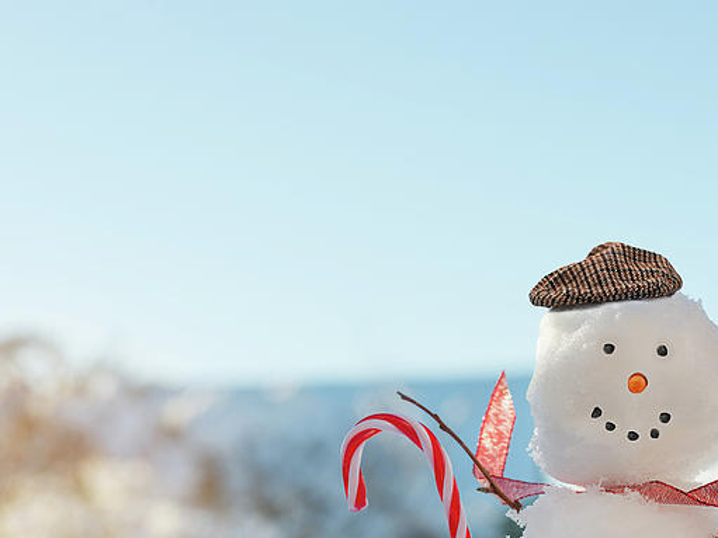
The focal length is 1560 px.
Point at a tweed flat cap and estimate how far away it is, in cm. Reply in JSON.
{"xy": [607, 278], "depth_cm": 73.5}
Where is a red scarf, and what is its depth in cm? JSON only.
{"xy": [701, 495], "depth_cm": 72.2}
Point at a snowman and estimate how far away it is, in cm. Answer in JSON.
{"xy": [614, 441], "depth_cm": 71.9}
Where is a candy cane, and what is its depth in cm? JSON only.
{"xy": [455, 520], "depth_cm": 73.4}
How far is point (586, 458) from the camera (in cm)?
72.7
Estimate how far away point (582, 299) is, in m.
0.733
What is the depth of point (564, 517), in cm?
72.3
